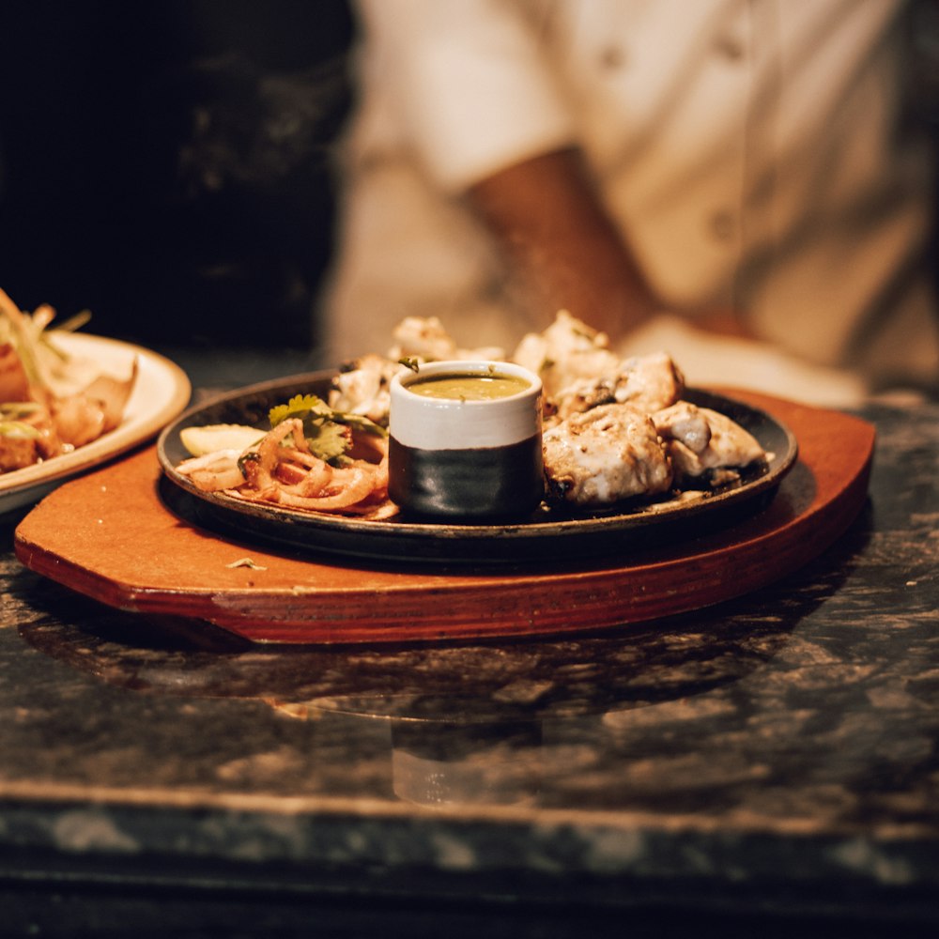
Operator: Give me the range from the camera to the grilled chicken piece at column 623, row 387.
A. 101.4 centimeters
B. 144.7 centimeters
C. 71.1 centimeters
Robot: C. 71.1 centimeters
Operator: longest dimension the wooden serving board at column 429, row 601
A. 71.2 centimeters
B. 45.6 centimeters
C. 29.2 centimeters
Robot: C. 29.2 centimeters
Operator: What's the physical length of the cilantro garnish at column 324, row 425?
A. 4.5 centimeters
B. 2.0 centimeters
Robot: A. 4.5 centimeters
Operator: how big is the grilled chicken piece at column 623, row 387 lengthwise
A. 5.5 centimeters
B. 3.3 centimeters
Robot: A. 5.5 centimeters
Operator: would the white and black ceramic sauce cup at column 467, row 441 be more than 4 centimeters across
A. No
B. Yes
Robot: B. Yes
Operator: Report the depth value at the lemon wedge at column 219, row 438.
A. 127.2 centimeters
B. 70.4 centimeters
Robot: B. 70.4 centimeters
